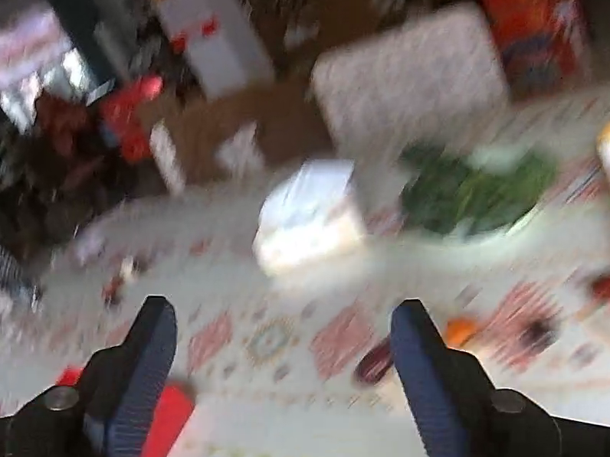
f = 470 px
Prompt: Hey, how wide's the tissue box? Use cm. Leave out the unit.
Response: 13.0

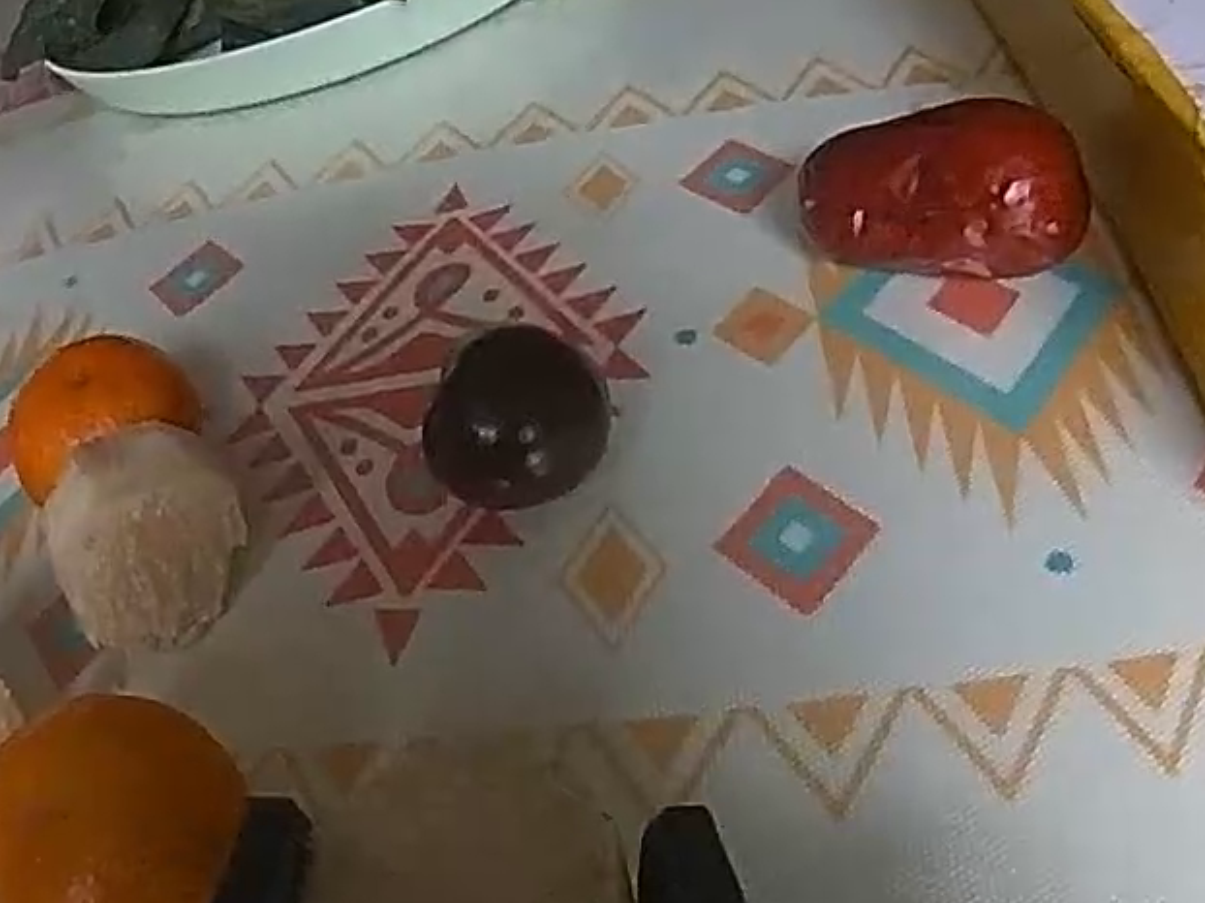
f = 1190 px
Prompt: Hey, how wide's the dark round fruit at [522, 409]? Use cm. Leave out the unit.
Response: 2.4

